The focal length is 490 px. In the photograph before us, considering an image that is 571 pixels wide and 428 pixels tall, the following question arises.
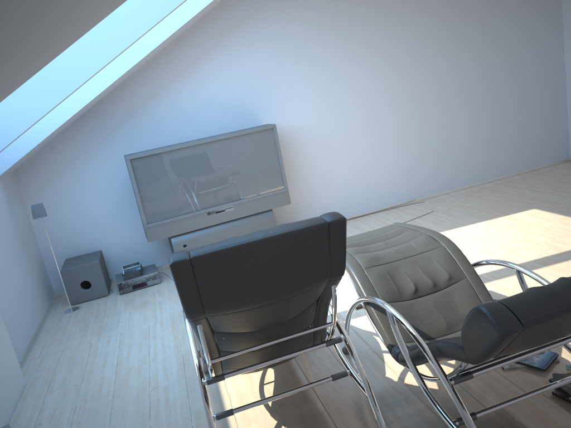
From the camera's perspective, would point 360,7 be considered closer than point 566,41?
Yes

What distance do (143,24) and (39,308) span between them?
3126 millimetres

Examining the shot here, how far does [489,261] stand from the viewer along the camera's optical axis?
2.84 m

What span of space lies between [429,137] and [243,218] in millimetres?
2804

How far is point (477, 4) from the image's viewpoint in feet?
21.2

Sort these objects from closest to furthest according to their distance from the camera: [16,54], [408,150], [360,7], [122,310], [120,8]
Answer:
[16,54] < [120,8] < [122,310] < [360,7] < [408,150]

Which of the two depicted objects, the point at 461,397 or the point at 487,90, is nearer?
the point at 461,397

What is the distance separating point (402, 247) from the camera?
3.18 metres

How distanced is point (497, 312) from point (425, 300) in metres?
1.22

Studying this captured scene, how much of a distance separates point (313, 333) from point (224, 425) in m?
0.79

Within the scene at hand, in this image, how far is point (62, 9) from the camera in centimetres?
173

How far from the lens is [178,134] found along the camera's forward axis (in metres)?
5.76

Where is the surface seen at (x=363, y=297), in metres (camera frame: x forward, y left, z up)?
(2.75, -0.44, -0.47)

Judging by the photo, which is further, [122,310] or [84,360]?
[122,310]

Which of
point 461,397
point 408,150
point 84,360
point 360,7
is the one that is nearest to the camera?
point 461,397

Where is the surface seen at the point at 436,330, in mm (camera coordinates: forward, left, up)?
(2743, -840, -648)

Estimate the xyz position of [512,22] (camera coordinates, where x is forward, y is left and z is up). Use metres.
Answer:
(6.63, -3.04, 2.57)

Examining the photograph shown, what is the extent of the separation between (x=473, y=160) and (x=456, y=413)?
4947 mm

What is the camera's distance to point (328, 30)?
19.7ft

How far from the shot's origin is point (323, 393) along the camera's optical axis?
2.98 metres

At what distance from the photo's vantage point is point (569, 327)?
1.81m

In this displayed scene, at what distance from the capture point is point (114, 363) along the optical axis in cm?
388

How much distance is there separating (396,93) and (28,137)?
431 centimetres
